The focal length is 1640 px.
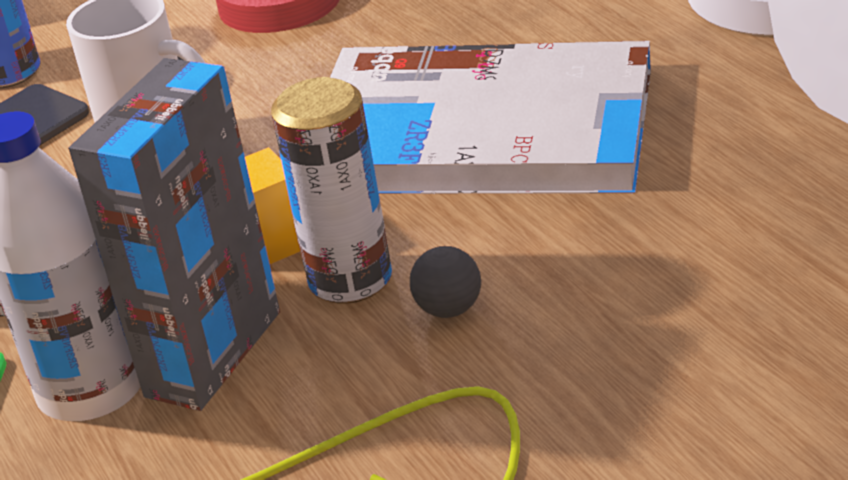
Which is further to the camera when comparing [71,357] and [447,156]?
[447,156]

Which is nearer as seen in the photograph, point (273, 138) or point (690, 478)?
point (690, 478)

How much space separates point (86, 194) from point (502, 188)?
31.0 centimetres

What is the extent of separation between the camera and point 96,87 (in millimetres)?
1111

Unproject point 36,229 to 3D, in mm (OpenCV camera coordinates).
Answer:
(-206, -6, 874)

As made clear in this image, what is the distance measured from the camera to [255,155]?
1049mm

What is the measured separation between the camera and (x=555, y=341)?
37.45 inches

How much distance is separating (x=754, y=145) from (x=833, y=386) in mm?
241

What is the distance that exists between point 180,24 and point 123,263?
1.564 ft

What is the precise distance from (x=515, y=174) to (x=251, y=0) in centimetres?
33.1

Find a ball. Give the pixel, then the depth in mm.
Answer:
[445, 281], 953 mm

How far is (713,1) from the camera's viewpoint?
1.20 meters

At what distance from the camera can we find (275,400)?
941mm

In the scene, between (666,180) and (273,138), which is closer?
(666,180)

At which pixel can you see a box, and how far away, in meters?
(178, 230), 0.888 meters

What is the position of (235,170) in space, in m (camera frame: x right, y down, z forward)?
(-0.107, -0.039, 0.931)

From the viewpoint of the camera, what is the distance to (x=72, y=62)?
129.9cm

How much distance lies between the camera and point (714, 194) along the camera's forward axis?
1048 mm

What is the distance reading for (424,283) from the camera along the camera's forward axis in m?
0.96
